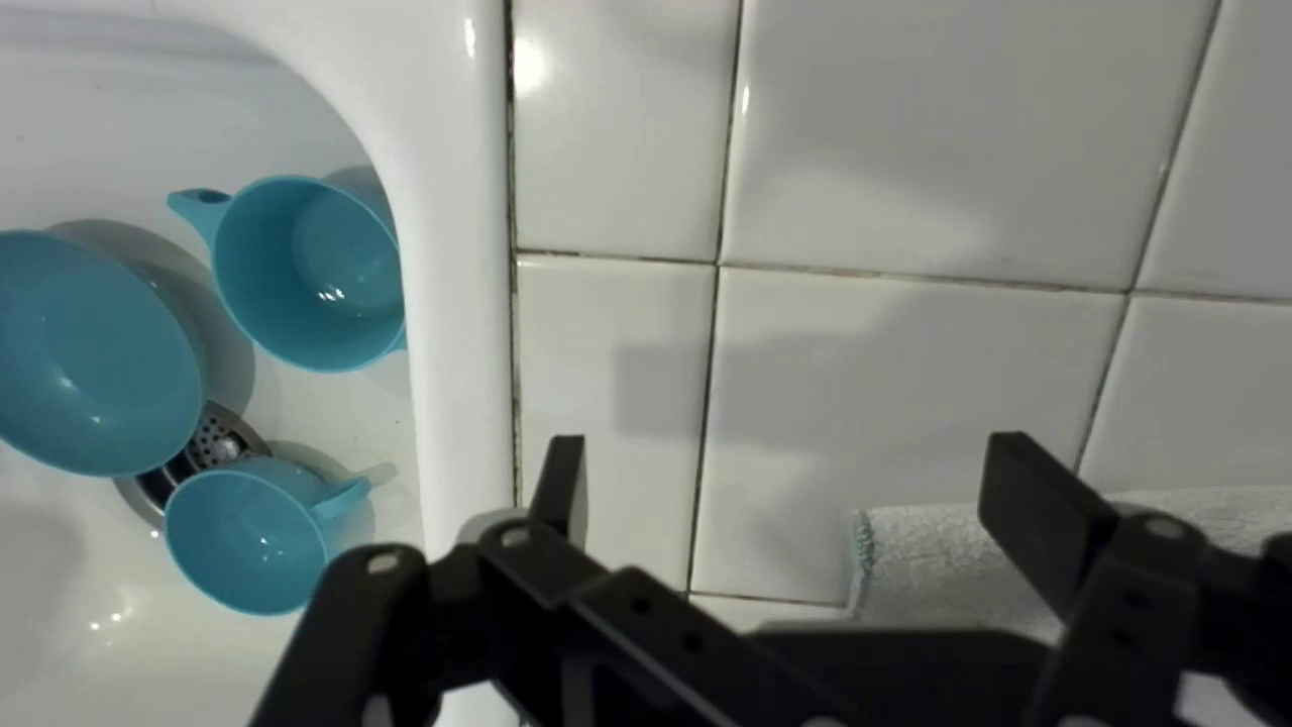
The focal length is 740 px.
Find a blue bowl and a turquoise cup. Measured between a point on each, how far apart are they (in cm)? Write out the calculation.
Blue bowl: pixel (101, 370), depth ≈ 41.9 cm
Turquoise cup: pixel (298, 235), depth ≈ 37.6 cm
Difference across the image ≈ 14.8 cm
Depth difference = 41.9 - 37.6 = 4.3 cm
Straight-line distance = sqrt(difference across the image^2 + depth difference^2) = sqrt(14.8^2 + 4.3^2) = 15.4 cm
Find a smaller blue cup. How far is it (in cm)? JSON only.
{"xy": [257, 528], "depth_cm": 47.0}
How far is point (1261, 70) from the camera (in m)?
0.176
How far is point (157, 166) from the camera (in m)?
0.379
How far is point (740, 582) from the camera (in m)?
0.239
